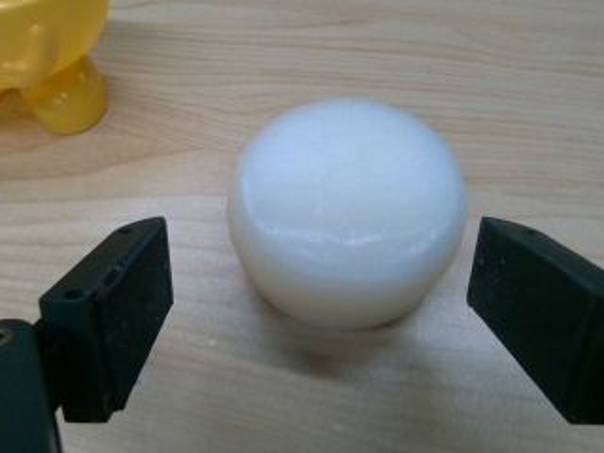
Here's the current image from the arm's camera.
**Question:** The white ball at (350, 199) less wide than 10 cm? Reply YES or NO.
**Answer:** YES

